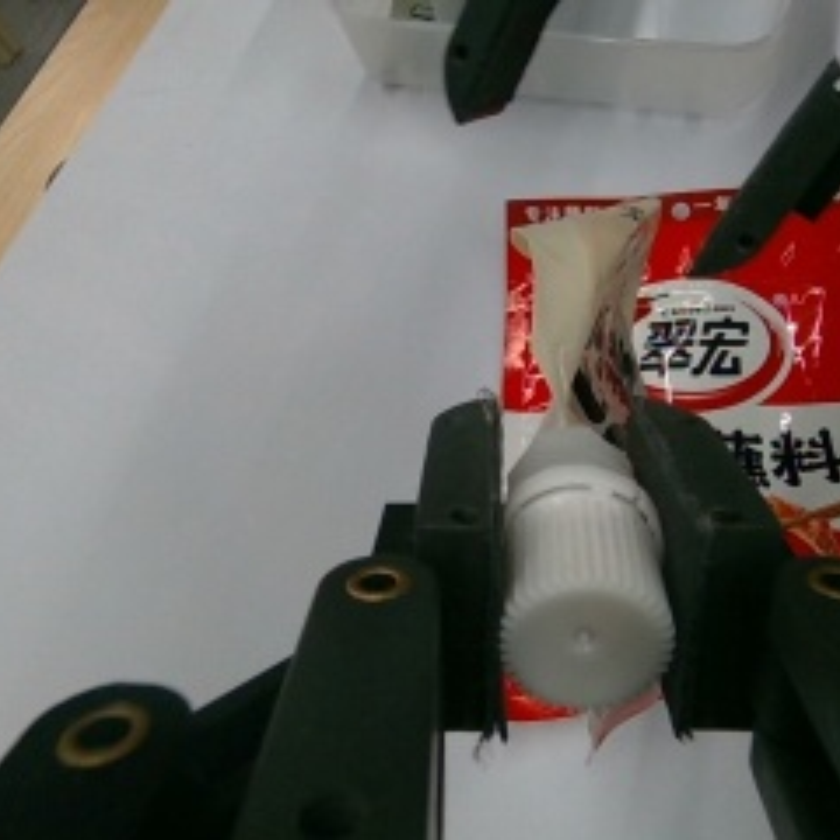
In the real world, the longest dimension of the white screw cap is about 3cm.
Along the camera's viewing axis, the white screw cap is 8cm out.
